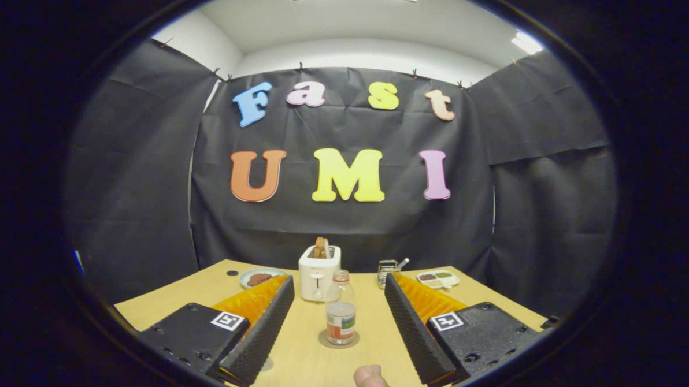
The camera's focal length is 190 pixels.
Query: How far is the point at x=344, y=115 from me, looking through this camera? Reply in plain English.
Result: The depth at the point at x=344, y=115 is 95.2 centimetres.
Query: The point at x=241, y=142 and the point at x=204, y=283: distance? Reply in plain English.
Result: From the point at x=241, y=142 to the point at x=204, y=283 it is 83.0 centimetres.
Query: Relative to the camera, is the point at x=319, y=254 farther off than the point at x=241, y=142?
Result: No
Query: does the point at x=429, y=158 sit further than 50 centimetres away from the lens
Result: Yes
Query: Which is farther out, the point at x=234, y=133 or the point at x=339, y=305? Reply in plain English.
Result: From the camera's viewpoint, the farther of the point at x=234, y=133 and the point at x=339, y=305 is the point at x=234, y=133.
